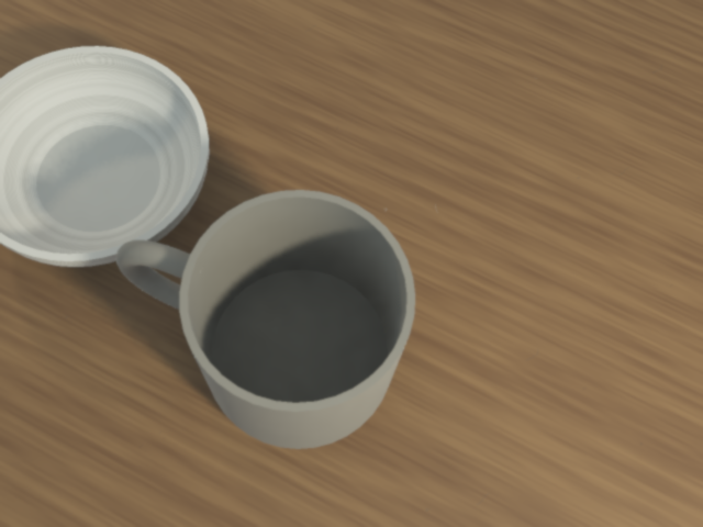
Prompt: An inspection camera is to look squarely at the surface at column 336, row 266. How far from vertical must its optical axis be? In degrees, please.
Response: approx. 90 degrees

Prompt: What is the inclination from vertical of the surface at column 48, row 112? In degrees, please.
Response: approx. 56 degrees

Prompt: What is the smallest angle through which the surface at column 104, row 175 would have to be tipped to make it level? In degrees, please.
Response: approx. 0 degrees

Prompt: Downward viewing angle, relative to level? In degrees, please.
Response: approx. 67 degrees

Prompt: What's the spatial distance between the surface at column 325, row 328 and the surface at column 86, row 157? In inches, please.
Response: approx. 6 inches

